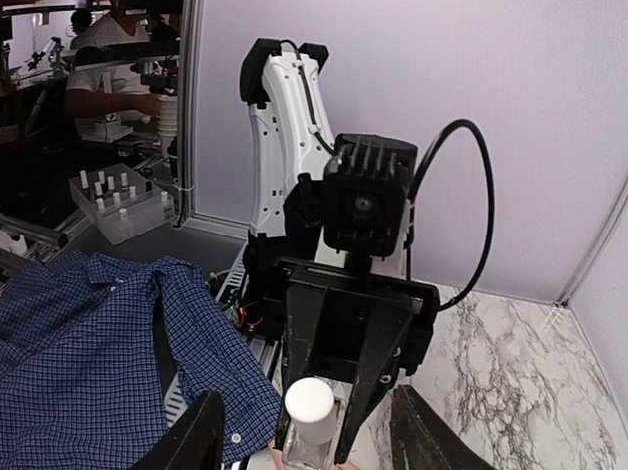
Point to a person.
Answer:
(108, 41)

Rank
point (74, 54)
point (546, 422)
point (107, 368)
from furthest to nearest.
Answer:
point (74, 54) > point (546, 422) > point (107, 368)

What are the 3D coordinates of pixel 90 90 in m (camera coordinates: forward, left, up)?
(0.987, 0.808, 0.525)

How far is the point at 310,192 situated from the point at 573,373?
2.193 ft

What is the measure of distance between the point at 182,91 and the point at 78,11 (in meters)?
2.81

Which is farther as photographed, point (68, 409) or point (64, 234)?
point (64, 234)

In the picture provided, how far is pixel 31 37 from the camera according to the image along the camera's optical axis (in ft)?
6.99

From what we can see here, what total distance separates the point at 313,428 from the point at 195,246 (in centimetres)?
65.3

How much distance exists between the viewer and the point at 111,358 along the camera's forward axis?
41.0 centimetres

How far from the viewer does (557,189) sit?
25.42 inches

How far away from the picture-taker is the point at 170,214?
750mm

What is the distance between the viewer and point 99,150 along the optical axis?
3.505ft

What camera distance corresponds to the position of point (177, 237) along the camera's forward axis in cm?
71.2

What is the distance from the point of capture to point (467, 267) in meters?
0.78

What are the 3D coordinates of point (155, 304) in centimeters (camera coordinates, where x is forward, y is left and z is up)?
(49.1, 24.7, -11.0)

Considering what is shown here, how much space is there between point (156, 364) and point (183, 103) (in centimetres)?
51.2

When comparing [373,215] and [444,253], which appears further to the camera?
[444,253]

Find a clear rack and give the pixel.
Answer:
[118,201]

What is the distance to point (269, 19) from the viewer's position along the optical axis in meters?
0.56
